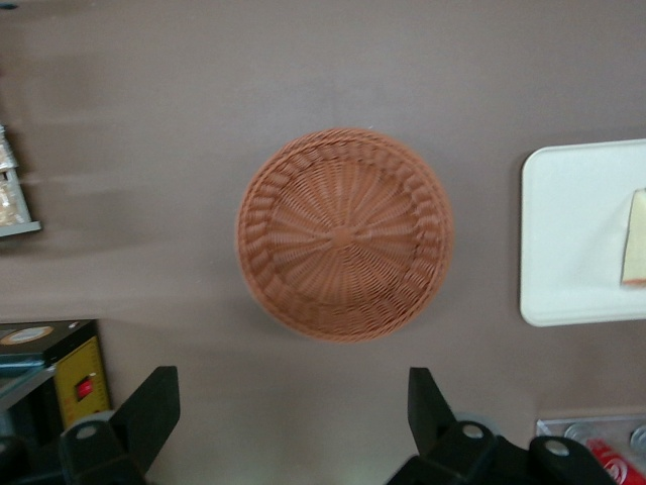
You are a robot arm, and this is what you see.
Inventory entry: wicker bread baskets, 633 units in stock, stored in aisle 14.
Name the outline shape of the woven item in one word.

Round

How distant is the empty basket at (x=343, y=247) from the spot at pixel (x=61, y=450)? Give it in millimetres.

484 mm.

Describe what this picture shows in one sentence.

A black two-fingered gripper is over a grey surface with an empty woven basket in the middle, a white tray on the right, and a few other items around the edges.

Where along the depth axis is the empty basket at (x=343, y=247), counting from the camera? Give it in millimetres.

571 mm.

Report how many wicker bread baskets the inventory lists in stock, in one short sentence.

The inventory lists 633 units in stock.

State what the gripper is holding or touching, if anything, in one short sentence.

The gripper isn't holding or touching anything.

